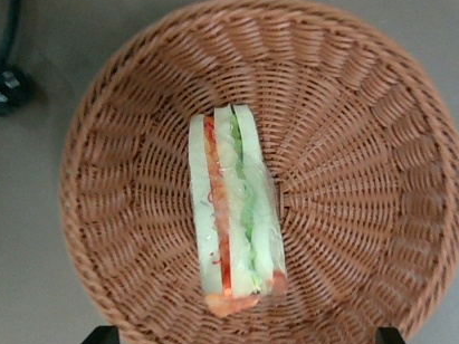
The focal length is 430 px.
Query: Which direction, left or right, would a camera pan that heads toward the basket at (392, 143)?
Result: Right
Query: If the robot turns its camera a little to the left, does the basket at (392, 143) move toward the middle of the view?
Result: No
